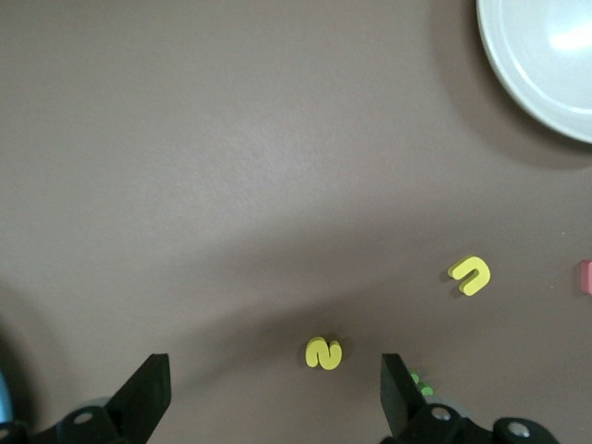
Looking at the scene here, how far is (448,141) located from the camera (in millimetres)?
254

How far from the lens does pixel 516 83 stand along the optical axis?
0.781ft

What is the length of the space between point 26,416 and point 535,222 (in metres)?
0.385

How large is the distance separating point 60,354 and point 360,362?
210mm

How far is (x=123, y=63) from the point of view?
241 mm

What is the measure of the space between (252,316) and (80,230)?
13.2 cm

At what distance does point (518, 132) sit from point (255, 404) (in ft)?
0.892

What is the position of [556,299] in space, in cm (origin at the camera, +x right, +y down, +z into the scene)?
(19.1, 5.4, 26.3)

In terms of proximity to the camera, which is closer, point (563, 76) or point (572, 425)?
point (563, 76)

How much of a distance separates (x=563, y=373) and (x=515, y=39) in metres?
0.244

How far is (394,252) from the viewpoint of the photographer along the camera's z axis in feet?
0.838

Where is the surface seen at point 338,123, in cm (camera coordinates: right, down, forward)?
(2.7, -7.1, 24.9)

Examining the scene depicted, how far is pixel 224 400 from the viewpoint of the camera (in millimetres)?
254

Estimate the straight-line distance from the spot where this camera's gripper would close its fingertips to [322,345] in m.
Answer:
0.091

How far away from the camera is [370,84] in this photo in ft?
0.817

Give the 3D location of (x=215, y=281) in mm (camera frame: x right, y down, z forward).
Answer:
(-58, 39, 250)

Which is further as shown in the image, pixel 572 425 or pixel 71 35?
pixel 572 425

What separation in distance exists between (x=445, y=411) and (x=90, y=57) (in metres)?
0.283

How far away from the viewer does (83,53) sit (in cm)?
23.9

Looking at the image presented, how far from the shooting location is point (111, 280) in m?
0.247

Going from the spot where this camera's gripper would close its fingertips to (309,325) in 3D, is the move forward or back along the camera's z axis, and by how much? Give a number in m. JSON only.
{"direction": "forward", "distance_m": 0.090}

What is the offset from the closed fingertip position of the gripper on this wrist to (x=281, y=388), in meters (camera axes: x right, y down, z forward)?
(-0.002, 0.054, 0.091)

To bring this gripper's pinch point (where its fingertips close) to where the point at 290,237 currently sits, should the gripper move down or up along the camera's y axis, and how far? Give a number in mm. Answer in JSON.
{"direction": "up", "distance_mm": 54}

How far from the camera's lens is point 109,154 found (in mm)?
243
